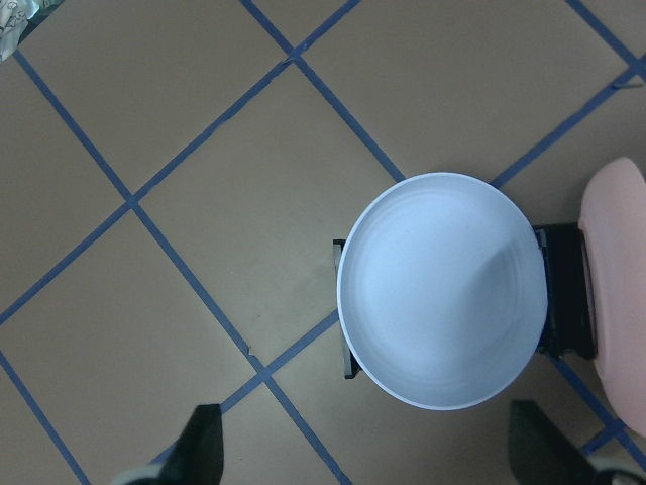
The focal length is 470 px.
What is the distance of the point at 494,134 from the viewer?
0.46 metres

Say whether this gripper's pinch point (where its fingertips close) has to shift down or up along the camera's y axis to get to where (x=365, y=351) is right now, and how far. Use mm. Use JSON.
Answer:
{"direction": "down", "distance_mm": 36}

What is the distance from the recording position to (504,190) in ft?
1.49

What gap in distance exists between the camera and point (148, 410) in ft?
1.66

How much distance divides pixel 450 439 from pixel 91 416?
0.39m

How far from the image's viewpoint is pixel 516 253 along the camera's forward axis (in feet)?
1.36

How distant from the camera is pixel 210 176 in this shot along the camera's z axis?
0.50 metres

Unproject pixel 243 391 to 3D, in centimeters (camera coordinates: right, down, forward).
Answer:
(-8.6, 15.4, 49.0)

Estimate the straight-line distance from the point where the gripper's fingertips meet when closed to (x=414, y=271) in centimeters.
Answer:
28.6

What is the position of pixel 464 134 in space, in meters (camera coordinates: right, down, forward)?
(0.137, -0.108, 0.463)

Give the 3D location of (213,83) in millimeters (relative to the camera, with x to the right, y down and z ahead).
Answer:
(-121, -173, 504)

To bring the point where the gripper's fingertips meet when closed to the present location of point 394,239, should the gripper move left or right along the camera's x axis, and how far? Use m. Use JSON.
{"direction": "right", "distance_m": 0.050}

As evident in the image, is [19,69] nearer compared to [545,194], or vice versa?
[545,194]

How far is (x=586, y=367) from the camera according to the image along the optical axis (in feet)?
1.45

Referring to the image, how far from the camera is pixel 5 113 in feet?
1.77

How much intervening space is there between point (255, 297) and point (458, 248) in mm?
211

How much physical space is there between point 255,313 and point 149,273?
12.6 cm

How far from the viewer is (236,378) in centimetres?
49.2

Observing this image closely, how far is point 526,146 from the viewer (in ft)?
1.49

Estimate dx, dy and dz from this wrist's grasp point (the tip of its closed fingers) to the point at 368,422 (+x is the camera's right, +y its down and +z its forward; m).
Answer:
(0.031, 0.122, 0.311)

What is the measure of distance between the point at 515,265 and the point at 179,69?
401 millimetres

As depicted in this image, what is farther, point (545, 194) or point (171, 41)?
point (171, 41)

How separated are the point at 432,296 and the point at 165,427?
1.040ft

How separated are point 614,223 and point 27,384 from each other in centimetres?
60.6

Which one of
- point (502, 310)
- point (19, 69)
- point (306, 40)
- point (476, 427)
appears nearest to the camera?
point (502, 310)

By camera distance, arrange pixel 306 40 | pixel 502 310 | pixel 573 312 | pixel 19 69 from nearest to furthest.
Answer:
pixel 573 312, pixel 502 310, pixel 306 40, pixel 19 69
